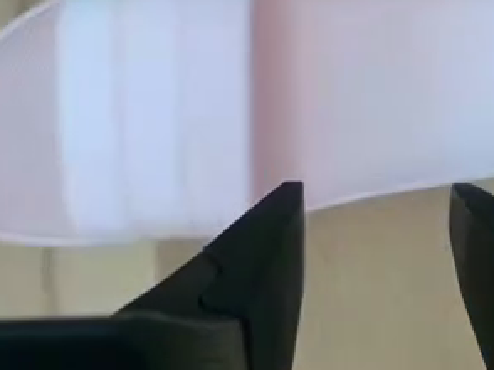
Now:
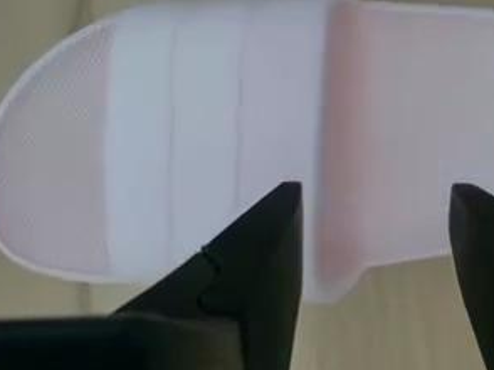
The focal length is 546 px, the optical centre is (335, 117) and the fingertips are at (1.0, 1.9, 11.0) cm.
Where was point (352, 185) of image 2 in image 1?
[289, 135]
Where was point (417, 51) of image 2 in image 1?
[343, 12]
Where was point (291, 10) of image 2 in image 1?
out of view
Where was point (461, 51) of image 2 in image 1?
[382, 10]
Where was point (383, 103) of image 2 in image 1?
[314, 60]
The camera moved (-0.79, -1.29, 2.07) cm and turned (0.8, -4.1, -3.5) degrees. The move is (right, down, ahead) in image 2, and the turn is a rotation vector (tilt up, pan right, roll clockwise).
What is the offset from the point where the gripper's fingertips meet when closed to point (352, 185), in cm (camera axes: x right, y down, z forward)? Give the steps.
Match in image 1: (289, 135)
Lens distortion: small
Corrected for the turn = (289, 135) rotated by (-0.8, 4.1, 3.5) degrees = (327, 141)
Parallax in y = 141 - 185 = -44 px
Pixels from centre = 141 - 117 = 24 px
Depth = (focal length · move down - pixels from centre · move ahead) / parallax = (546 · (-1.29) - 24 · 2.07) / (-44) = (-704.34 - 49.68) / (-44) = -754.02 / (-44) = 17.1 cm
Right of the camera = (x - centre x) · depth / focal length = (352 - 335) · 17.1 / 546 = 0.5 cm
Down from the camera = (y - centre y) · depth / focal length = (185 - 117) · 17.1 / 546 = 2.1 cm
Offset = (right, down, depth) - fingertips = (0.5, 2.1, 17.1) - (1.0, 1.9, 11.0) = (-0.5, 0.2, 6.1) cm
Is that point where the fingertips would close? no
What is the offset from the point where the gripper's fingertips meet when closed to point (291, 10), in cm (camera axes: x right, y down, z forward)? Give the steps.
Match in image 1: out of view, so can't triangulate
Depth ≈ 16.7 cm
Right of the camera = (x - centre x) · depth / focal length = (291 - 335) · 16.7 / 546 = -1.3 cm
Down from the camera = (y - centre y) · depth / focal length = (10 - 117) · 16.7 / 546 = -3.3 cm
Offset = (right, down, depth) - fingertips = (-1.3, -3.3, 16.7) - (1.0, 1.9, 11.0) = (-2.3, -5.2, 5.7) cm
Is that point where the fingertips would close? no
